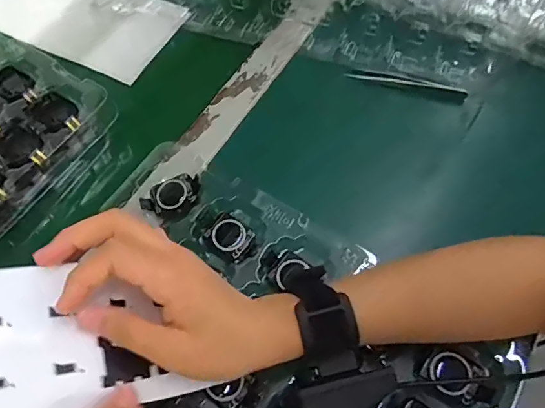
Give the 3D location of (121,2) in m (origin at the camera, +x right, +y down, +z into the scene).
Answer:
(-0.180, -0.240, 0.516)

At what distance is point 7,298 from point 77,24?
405 millimetres

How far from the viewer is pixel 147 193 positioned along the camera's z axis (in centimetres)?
38.6

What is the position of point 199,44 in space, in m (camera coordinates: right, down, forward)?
(-0.081, -0.174, 0.480)

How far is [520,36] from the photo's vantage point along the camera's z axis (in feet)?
1.43

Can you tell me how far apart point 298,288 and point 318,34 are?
0.930 ft

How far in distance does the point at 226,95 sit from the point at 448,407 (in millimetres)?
336

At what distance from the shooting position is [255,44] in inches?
19.22

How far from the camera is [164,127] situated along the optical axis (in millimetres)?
504

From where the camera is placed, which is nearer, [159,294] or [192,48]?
[159,294]

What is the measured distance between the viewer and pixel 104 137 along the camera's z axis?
43.6cm

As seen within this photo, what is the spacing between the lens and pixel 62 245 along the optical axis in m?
0.24

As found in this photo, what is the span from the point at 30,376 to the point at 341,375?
0.18 meters

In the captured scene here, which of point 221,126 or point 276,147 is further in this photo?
point 276,147

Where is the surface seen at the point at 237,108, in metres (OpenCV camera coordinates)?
(-0.036, -0.097, 0.446)

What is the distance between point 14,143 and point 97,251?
0.23m

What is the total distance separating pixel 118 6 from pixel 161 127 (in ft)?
0.51

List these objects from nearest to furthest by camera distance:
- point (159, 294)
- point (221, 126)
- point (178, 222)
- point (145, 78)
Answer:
point (159, 294), point (178, 222), point (221, 126), point (145, 78)

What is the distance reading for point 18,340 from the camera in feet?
0.73

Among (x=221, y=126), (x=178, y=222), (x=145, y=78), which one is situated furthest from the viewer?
(x=145, y=78)

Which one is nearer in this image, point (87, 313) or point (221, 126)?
point (87, 313)

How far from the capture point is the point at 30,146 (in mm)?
389

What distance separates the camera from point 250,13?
468 millimetres
